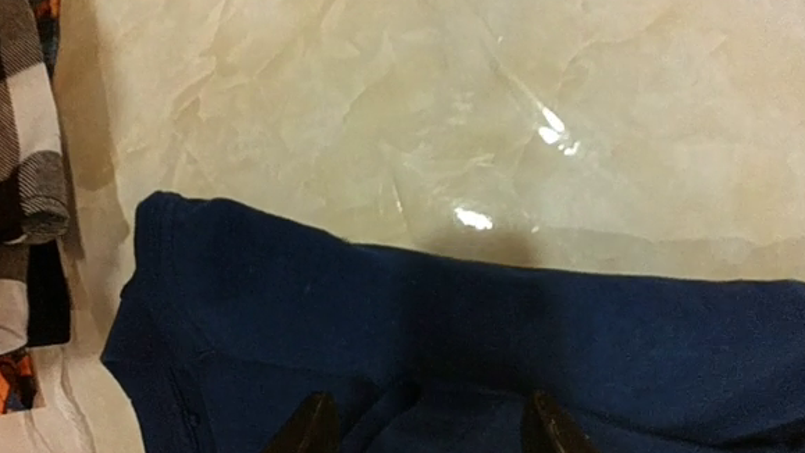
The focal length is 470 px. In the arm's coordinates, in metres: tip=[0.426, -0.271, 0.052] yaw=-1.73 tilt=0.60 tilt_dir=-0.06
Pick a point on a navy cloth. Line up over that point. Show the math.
Navy cloth: pixel (704, 386)
Spot straight below the gripper: (437, 376)
Offset right in the image: about 0.079 m
Offset up in the image: about -0.008 m
Image right, in the arm's axes = (cos(yaw), sin(yaw)) = (cos(-1.73), sin(-1.73)) = (-0.159, -0.987)
Image up, in the arm's axes = (-sin(yaw), cos(yaw)) = (0.987, -0.159)
Move = offset right * image right + offset up * image up = 0.079 * (-0.159, -0.987) + (-0.008) * (0.987, -0.159) = (-0.020, -0.077) m
Target = tip + move = (0.426, -0.271) + (-0.020, -0.077) = (0.406, -0.348) m
Distance to move = sqrt((-0.020)^2 + (-0.077)^2) = 0.080 m
Lined up before moving (within 0.02 m)? 0.080 >= 0.02, so no
